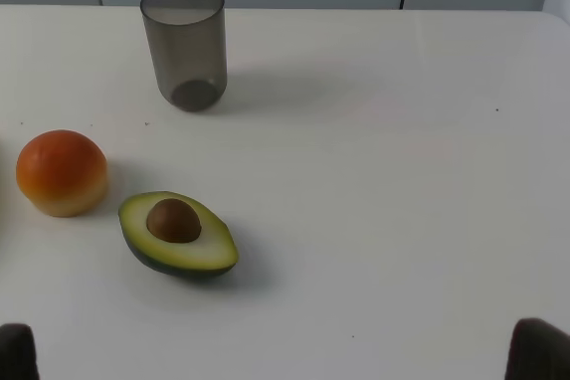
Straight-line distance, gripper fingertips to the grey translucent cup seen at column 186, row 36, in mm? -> 409 mm
